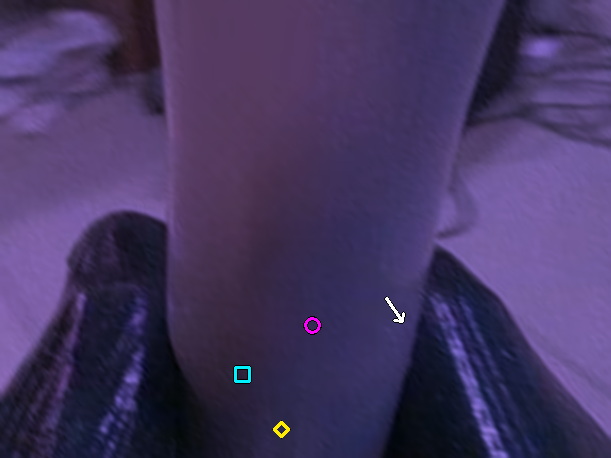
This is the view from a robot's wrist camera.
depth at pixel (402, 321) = 2.6 inches
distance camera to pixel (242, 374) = 2.6 inches
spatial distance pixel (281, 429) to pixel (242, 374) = 0.2 inches
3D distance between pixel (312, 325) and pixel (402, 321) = 0.3 inches
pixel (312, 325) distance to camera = 2.5 inches
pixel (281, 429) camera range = 2.7 inches
